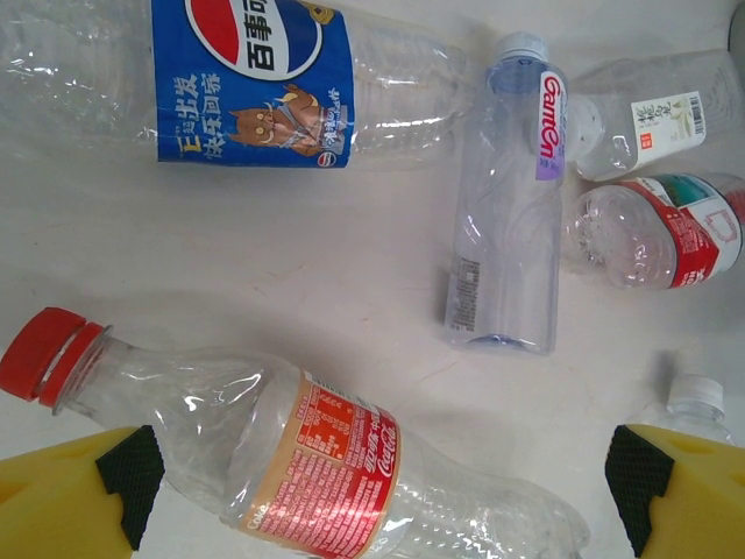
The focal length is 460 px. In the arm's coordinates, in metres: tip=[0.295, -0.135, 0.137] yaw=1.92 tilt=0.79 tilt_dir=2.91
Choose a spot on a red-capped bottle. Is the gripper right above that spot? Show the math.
Red-capped bottle: at (290, 453)
Where the gripper would land: (283, 418)
Error right in the image ≈ 0.003 m
Error up in the image ≈ -0.011 m
Image right, in the arm's axes = (cos(yaw), sin(yaw)) = (cos(1.92), sin(1.92)) = (-0.342, 0.940)
Image up, in the arm's axes = (-sin(yaw), cos(yaw)) = (-0.940, -0.342)
Move = error right · image right + error up · image up = 0.003 · (-0.342, 0.940) + (-0.011) · (-0.940, -0.342) = (0.009, 0.007) m
Target = tip + move = (0.295, -0.135) + (0.009, 0.007) = (0.304, -0.128) m
Length of the move = √(0.009² + 0.007²) = 0.011 m
Lined up (within 0.02 m)? 0.011 < 0.02, so yes
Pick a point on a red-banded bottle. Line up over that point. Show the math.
Red-banded bottle: at (664, 228)
Where the gripper would land: (283, 418)
Error right in the image ≈ 0.228 m
Error up in the image ≈ 0.095 m
Image right, in the arm's axes = (cos(yaw), sin(yaw)) = (cos(1.92), sin(1.92)) = (-0.342, 0.940)
Image up, in the arm's axes = (-sin(yaw), cos(yaw)) = (-0.940, -0.342)
Move = error right · image right + error up · image up = 0.228 · (-0.342, 0.940) + 0.095 · (-0.940, -0.342) = (-0.167, 0.182) m
Target = tip + move = (0.295, -0.135) + (-0.167, 0.182) = (0.128, 0.047) m
Length of the move = √((-0.167)² + 0.182²) = 0.247 m
Lined up before moving (within 0.02 m)? 0.247 ≥ 0.02, so no
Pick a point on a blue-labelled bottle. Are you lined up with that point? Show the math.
Blue-labelled bottle: at (256, 83)
Where the gripper would land: (283, 418)
Error right in the image ≈ -0.011 m
Error up in the image ≈ 0.123 m
Image right, in the arm's axes = (cos(yaw), sin(yaw)) = (cos(1.92), sin(1.92)) = (-0.342, 0.940)
Image up, in the arm's axes = (-sin(yaw), cos(yaw)) = (-0.940, -0.342)
Move = error right · image right + error up · image up = -0.011 · (-0.342, 0.940) + 0.123 · (-0.940, -0.342) = (-0.112, -0.052) m
Target = tip + move = (0.295, -0.135) + (-0.112, -0.052) = (0.183, -0.187) m
Length of the move = √((-0.112)² + (-0.052)²) = 0.123 m
Lined up (within 0.02 m)? 0.123 ≥ 0.02, so no
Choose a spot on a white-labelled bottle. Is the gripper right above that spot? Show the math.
White-labelled bottle: at (652, 122)
Where the gripper would land: (283, 418)
Error right in the image ≈ 0.236 m
Error up in the image ≈ 0.166 m
Image right, in the arm's axes = (cos(yaw), sin(yaw)) = (cos(1.92), sin(1.92)) = (-0.342, 0.940)
Image up, in the arm's axes = (-sin(yaw), cos(yaw)) = (-0.940, -0.342)
Move = error right · image right + error up · image up = 0.236 · (-0.342, 0.940) + 0.166 · (-0.940, -0.342) = (-0.237, 0.165) m
Target = tip + move = (0.295, -0.135) + (-0.237, 0.165) = (0.058, 0.030) m
Length of the move = √((-0.237)² + 0.165²) = 0.289 m
Lined up (within 0.02 m)? 0.289 ≥ 0.02, so no
